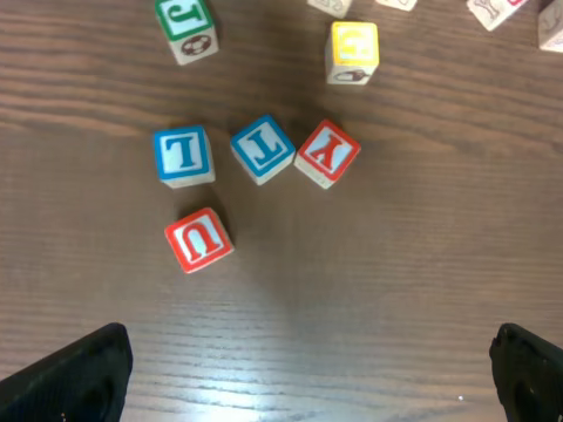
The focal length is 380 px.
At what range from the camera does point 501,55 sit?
0.284 metres

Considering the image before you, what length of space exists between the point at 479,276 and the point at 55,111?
315 millimetres

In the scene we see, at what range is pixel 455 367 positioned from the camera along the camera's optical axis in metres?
0.259

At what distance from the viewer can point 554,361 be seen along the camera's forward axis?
68mm

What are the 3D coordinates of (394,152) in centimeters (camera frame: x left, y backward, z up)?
(-8.2, -27.2, 4.2)

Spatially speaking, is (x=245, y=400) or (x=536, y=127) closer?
(x=245, y=400)

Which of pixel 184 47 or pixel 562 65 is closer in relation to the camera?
pixel 184 47

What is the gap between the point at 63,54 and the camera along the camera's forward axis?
0.268 meters

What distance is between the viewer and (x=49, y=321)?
25.0 centimetres

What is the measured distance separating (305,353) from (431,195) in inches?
5.61

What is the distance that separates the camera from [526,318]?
265 mm

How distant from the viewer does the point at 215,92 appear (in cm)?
27.0

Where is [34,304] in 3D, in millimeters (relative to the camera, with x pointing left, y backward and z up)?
(156, -251, -59)

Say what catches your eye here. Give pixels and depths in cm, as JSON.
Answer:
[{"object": "blue block", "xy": [262, 148], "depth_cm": 23.7}, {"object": "yellow block", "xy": [353, 52], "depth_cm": 24.5}]

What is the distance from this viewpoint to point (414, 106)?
0.905ft

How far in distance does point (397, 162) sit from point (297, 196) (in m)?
0.077

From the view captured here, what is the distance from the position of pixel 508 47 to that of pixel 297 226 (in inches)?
8.58

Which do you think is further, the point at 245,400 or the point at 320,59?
the point at 320,59
